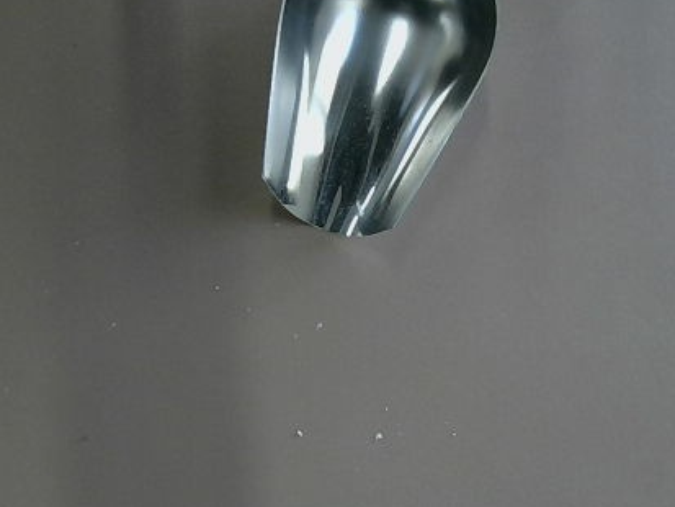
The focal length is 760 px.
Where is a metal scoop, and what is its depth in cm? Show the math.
Position in the image: (389, 10)
Endpoints: (277, 50), (479, 79)
Apparent size = √((479 - 277)² + (79 - 50)²) = 204 px
True size ≈ 9.2 cm
Distance from the camera = focal length × true size / apparent size = 760 × 9.2 / 204 = 34.3 cm
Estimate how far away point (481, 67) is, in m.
0.34
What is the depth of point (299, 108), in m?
0.35
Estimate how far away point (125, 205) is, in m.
0.37
